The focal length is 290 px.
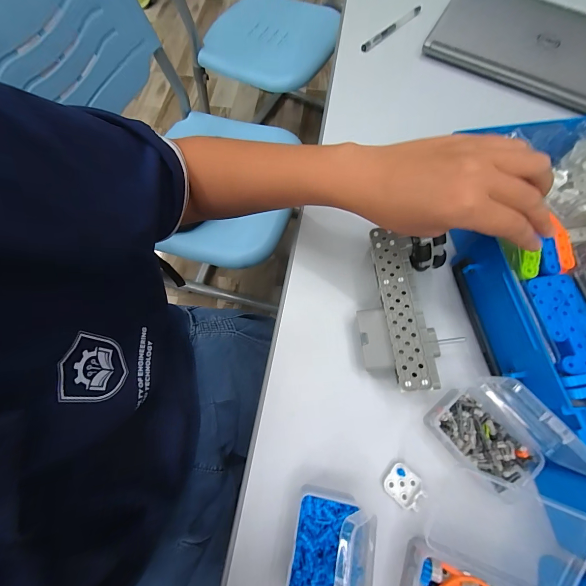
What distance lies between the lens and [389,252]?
0.28 meters

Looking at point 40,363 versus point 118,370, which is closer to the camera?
point 40,363

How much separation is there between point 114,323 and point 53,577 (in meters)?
0.16

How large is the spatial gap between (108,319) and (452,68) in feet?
1.75

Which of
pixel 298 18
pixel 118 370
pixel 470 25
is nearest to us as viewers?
pixel 118 370

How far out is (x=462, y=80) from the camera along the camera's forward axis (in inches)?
16.27

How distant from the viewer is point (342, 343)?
28.8 cm

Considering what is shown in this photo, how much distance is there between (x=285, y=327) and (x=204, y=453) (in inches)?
8.63

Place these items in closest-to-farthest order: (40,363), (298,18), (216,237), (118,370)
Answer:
(40,363) → (118,370) → (216,237) → (298,18)

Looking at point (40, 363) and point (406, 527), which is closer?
point (40, 363)

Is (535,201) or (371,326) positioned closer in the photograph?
(535,201)

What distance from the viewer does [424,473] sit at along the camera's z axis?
248 millimetres

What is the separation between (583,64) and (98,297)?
2.254 feet

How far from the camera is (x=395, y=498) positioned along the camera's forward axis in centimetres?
24.3

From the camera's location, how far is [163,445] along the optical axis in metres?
0.29

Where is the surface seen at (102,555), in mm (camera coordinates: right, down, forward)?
(-151, 208, 235)

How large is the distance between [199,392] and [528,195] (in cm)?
39.6

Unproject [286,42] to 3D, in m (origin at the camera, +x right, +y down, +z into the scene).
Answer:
(-0.021, -0.757, 0.855)

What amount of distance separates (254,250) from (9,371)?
487 mm

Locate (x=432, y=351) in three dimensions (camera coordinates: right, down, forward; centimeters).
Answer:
(11.7, 4.9, 24.7)

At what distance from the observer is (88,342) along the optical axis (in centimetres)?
20.6

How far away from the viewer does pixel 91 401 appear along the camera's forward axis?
0.665ft

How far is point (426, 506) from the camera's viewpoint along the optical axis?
0.24m
